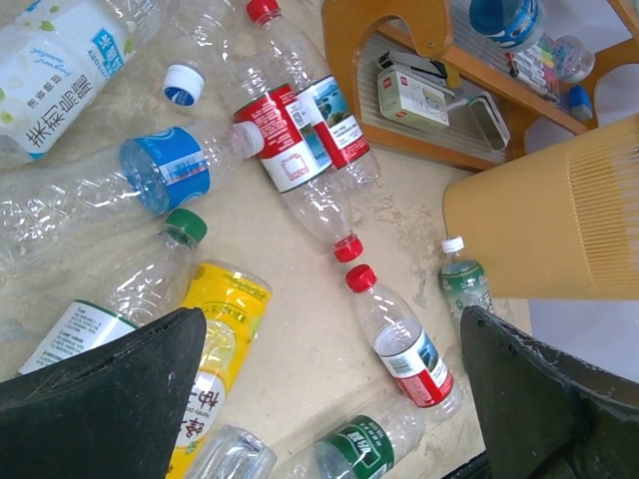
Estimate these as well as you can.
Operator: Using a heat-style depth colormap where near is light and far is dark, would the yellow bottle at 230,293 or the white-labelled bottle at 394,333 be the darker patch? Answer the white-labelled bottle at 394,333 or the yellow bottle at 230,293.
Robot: the white-labelled bottle
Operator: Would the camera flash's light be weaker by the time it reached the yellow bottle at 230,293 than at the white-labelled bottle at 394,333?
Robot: no
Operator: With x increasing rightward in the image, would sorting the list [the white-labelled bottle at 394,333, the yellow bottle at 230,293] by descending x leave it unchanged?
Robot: yes
